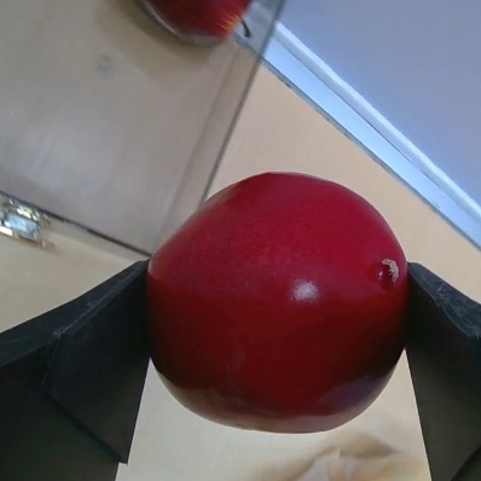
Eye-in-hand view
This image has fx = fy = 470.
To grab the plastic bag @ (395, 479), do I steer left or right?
Hmm, right.
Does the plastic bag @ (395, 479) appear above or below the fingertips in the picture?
The plastic bag @ (395, 479) appears below the fingertips in the picture.
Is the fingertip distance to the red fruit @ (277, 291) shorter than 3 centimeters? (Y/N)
N
